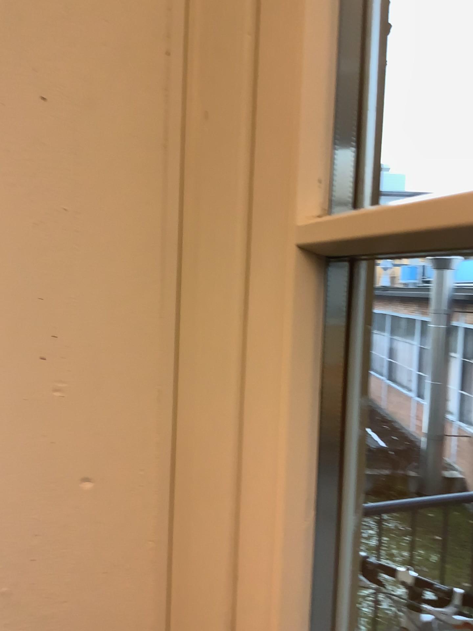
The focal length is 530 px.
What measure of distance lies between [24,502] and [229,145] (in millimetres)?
436

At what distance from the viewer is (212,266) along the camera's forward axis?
21.1 inches

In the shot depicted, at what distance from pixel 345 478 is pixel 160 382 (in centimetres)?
27

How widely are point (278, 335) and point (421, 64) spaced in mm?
549

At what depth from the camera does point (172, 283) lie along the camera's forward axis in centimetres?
62

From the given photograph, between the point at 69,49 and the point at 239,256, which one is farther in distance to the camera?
the point at 69,49

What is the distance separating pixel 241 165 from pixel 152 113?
18 cm

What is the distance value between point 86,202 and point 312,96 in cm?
29

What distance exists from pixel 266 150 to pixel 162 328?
259mm

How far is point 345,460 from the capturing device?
44 cm

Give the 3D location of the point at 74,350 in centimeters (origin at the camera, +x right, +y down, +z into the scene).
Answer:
(-18, 5, 58)

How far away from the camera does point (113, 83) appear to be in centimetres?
59

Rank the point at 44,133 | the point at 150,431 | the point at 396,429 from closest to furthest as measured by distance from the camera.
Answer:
the point at 44,133 → the point at 150,431 → the point at 396,429

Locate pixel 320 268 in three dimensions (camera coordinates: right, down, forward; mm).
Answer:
(65, -31, 402)

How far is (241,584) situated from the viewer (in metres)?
0.47

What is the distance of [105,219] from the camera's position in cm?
59

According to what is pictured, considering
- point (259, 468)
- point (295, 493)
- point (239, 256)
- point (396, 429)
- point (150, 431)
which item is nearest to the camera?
point (295, 493)

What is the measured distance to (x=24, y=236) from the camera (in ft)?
1.82

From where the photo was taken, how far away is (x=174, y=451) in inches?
24.4

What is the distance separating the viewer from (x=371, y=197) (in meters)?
0.48

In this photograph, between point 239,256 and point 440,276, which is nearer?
point 239,256

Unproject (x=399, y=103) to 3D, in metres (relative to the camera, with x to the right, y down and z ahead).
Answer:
(0.23, -0.29, 0.75)
